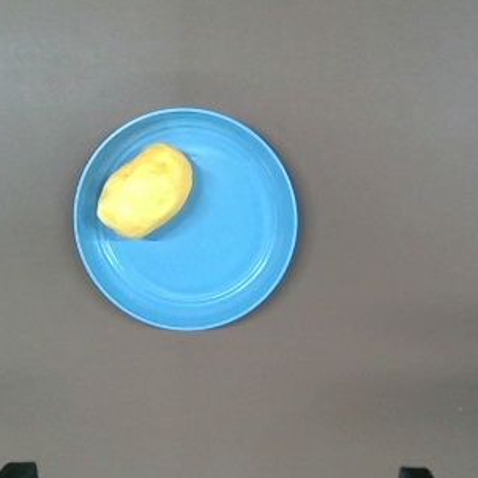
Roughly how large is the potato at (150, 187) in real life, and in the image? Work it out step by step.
Real size ≈ 8.9 cm
Opposite edges: (110, 228), (183, 154)
Apparent size = √((183 - 110)² + (228 - 154)²) = 104 px
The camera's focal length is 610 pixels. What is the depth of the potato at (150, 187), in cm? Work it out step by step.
Depth = focal length · real size / apparent size = 610 · 8.9 / 104 = 52.2 cm
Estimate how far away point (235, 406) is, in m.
0.593
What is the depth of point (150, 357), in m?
0.586
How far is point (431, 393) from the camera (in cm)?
59.2
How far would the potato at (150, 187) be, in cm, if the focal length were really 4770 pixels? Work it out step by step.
Depth = focal length · real size / apparent size = 4770 · 8.9 / 104 = 408.2 cm
